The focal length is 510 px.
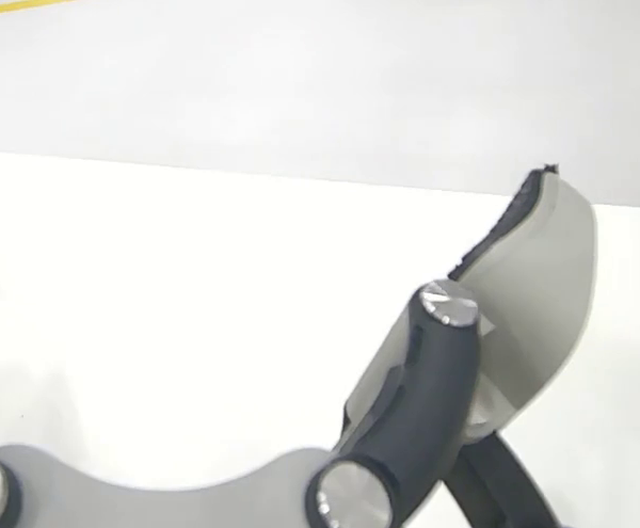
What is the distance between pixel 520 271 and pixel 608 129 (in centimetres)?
114.7

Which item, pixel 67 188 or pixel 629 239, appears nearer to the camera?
pixel 629 239

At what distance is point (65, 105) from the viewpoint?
1.301m

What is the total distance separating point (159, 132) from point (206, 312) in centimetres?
98.0

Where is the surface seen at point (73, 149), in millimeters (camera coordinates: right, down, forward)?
(-628, -278, 1192)

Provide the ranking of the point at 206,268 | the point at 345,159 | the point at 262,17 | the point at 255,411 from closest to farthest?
the point at 255,411 < the point at 206,268 < the point at 345,159 < the point at 262,17

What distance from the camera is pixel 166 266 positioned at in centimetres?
36.7

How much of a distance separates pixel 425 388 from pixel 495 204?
0.912 feet

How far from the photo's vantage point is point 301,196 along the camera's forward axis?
0.370 meters

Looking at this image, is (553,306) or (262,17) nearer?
(553,306)

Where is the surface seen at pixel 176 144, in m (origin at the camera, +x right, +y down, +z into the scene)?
(-0.341, -0.281, 1.177)

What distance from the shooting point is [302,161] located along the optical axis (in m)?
1.139

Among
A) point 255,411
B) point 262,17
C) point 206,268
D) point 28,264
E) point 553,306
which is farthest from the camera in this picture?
point 262,17

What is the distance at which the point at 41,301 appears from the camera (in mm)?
376

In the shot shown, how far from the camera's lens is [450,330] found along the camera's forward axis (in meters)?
0.082

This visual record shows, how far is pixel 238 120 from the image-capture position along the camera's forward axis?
4.008 feet

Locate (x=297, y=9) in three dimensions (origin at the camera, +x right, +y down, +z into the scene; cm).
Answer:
(-5.1, -75.9, 144.6)

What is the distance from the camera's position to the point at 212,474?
0.292 metres

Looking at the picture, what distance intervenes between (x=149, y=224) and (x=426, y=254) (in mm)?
205

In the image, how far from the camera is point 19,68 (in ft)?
4.717

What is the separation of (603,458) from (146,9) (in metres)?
1.711

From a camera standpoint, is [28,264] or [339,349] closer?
[339,349]

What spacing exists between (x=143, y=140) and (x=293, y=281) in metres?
0.989
